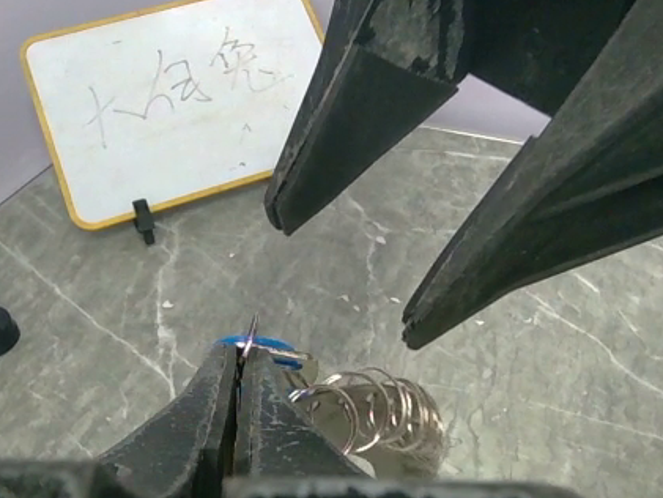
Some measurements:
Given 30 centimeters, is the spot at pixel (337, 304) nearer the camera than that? No
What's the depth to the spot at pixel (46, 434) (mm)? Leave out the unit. 414
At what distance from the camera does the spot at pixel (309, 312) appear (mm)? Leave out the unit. 495
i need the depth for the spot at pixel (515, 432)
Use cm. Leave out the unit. 40.6
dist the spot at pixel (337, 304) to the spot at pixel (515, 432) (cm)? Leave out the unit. 16.6
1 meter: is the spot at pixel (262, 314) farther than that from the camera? No
